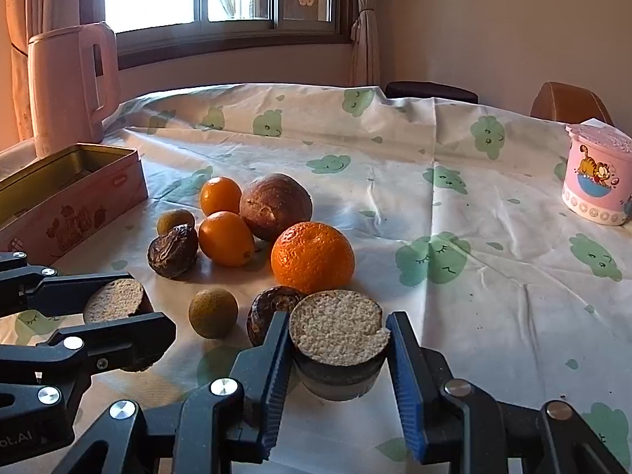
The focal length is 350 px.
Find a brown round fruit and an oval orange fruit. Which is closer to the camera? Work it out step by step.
Brown round fruit: pixel (275, 202), depth ≈ 21.4 cm
Oval orange fruit: pixel (312, 256), depth ≈ 17.9 cm
Depths: 17.9 < 21.4
Closer to the camera: oval orange fruit
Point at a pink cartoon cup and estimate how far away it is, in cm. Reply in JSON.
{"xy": [606, 162], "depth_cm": 25.1}
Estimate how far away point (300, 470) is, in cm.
10.7
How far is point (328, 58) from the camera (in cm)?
206.0
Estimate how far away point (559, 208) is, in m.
0.303
